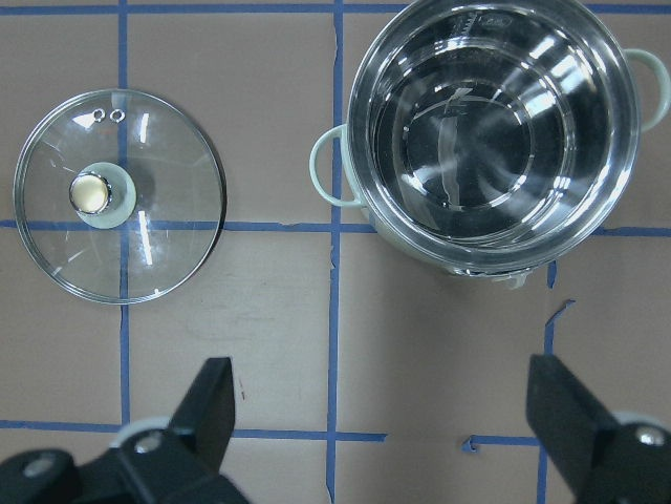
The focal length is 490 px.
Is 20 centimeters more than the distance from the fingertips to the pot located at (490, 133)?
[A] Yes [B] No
[B]
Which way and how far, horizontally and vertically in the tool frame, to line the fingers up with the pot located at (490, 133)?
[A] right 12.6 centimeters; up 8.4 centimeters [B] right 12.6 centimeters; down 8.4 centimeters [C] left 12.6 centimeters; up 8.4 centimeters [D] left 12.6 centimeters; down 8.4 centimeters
[A]
